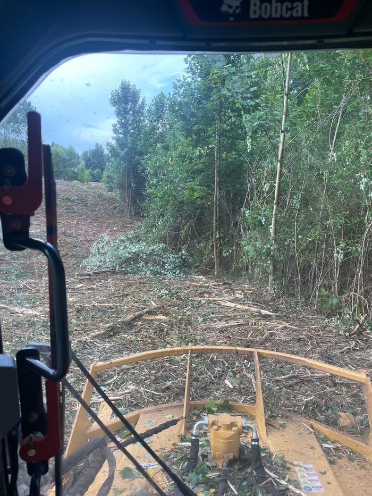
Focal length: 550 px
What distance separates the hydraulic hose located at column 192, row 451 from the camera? 219.2 centimetres.
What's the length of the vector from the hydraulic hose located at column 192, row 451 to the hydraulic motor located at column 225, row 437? 15.4 centimetres.
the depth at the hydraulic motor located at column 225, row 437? 214.1 centimetres.
